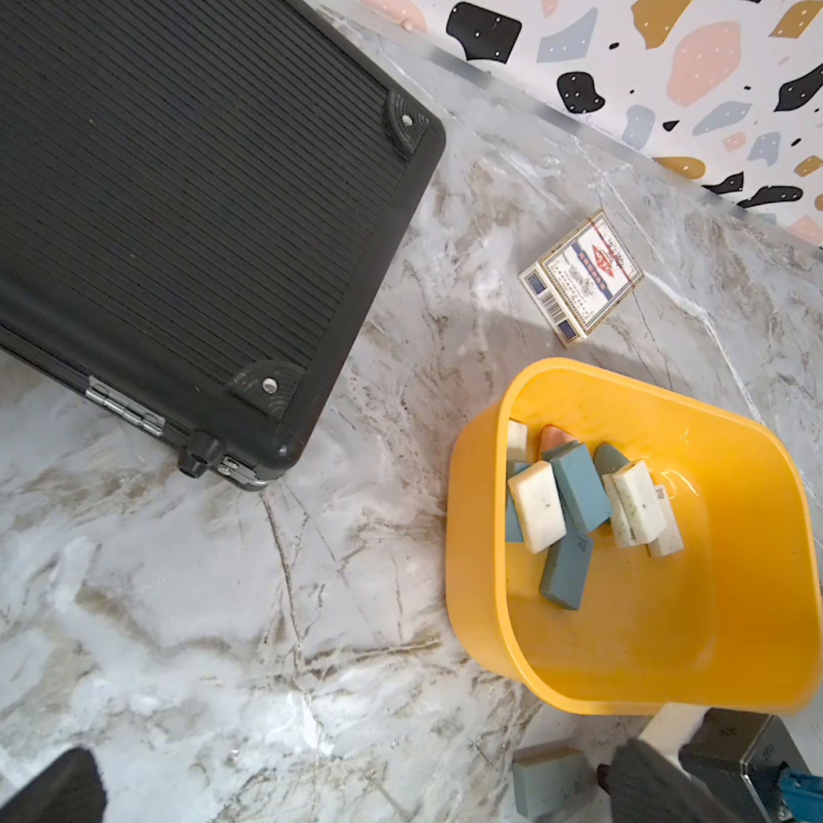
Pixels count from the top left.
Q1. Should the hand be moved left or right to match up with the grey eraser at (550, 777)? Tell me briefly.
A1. Easy: right.

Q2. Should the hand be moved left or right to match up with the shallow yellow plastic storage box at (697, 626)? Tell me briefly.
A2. Easy: right.

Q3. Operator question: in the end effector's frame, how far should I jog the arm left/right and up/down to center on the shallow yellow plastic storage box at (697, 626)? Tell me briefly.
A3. You'd move 9.1 inches to the right and 6.5 inches down.

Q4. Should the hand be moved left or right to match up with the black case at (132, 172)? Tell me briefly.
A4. Easy: left.

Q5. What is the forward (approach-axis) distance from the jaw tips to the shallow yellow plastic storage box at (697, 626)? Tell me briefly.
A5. Roughly 8.5 inches.

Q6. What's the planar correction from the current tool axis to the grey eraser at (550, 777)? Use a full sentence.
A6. Move the gripper 4.2 inches to the right and 7.2 inches down.

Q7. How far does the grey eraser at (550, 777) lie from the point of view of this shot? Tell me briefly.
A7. Approximately 11.4 inches.

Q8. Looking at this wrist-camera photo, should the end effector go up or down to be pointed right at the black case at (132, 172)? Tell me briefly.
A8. Needs to go up.

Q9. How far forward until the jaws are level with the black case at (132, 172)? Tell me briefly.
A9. The black case at (132, 172) is 6.8 inches ahead.

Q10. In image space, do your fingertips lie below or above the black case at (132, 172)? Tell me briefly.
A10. The fingertips appear below the black case at (132, 172) in the photo.

